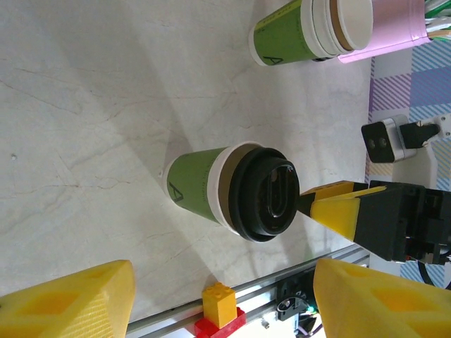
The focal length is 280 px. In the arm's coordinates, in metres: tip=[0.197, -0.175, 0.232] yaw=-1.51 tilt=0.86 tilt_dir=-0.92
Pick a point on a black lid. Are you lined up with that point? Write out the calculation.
Black lid: at (263, 193)
Spot straight below the gripper: (58, 207)
Gap right in the image ≈ 0.119 m
Gap up in the image ≈ 0.013 m
Image right, in the arm's axes = (cos(yaw), sin(yaw)) = (cos(-1.51), sin(-1.51)) = (0.061, -0.998)
Image up, in the arm's axes = (-sin(yaw), cos(yaw)) = (0.998, 0.061)
Move = gap right × image right + gap up × image up = 0.119 × (0.061, -0.998) + 0.013 × (0.998, 0.061) = (0.020, -0.118) m
Goal = tip + move = (0.197, -0.175) + (0.020, -0.118) = (0.217, -0.293) m
Length of the move = √(0.020² + (-0.118)²) = 0.120 m
Lined up (within 0.02 m)? 0.120 ≥ 0.02, so no
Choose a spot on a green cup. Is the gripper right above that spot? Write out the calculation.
Green cup: at (284, 38)
Spot straight below the gripper: (58, 207)
Gap right in the image ≈ 0.238 m
Gap up in the image ≈ 0.197 m
Image right, in the arm's axes = (cos(yaw), sin(yaw)) = (cos(-1.51), sin(-1.51)) = (0.061, -0.998)
Image up, in the arm's axes = (-sin(yaw), cos(yaw)) = (0.998, 0.061)
Move = gap right × image right + gap up × image up = 0.238 × (0.061, -0.998) + 0.197 × (0.998, 0.061) = (0.211, -0.226) m
Goal = tip + move = (0.197, -0.175) + (0.211, -0.226) = (0.408, -0.401) m
Length of the move = √(0.211² + (-0.226)²) = 0.309 m
Lined up (within 0.02 m)? 0.309 ≥ 0.02, so no
